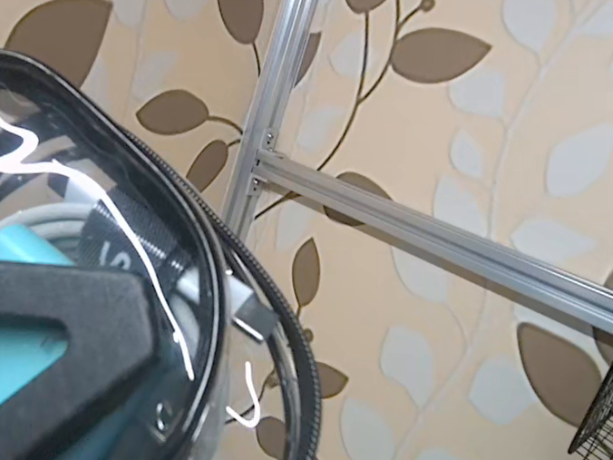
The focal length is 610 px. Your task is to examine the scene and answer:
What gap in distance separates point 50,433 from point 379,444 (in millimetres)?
697

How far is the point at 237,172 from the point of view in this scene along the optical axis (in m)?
0.857

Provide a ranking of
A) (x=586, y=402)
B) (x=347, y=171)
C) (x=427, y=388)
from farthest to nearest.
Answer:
(x=347, y=171)
(x=427, y=388)
(x=586, y=402)

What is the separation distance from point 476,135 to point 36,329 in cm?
65.4

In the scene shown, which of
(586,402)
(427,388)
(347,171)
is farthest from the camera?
(347,171)

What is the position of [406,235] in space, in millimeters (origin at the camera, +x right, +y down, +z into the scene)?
(102, 7, 727)

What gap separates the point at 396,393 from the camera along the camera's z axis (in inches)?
29.32

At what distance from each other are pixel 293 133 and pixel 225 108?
98mm

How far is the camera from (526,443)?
2.204 ft

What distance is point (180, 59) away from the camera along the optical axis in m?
0.718

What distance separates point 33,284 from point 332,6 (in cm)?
77.1

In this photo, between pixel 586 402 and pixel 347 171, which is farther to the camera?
pixel 347 171

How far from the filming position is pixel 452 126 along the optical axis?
730 mm

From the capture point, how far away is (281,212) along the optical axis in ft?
2.781

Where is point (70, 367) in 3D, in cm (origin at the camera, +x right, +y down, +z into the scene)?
(-4.3, 2.4, 10.5)

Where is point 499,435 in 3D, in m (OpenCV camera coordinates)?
(0.186, 0.197, 0.685)

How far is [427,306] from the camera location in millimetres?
732

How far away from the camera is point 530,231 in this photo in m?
0.680

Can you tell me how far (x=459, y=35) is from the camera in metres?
0.734

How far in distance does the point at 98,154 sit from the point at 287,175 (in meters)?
0.690

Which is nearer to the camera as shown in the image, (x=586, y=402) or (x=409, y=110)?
(x=586, y=402)

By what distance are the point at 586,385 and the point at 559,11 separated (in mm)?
337
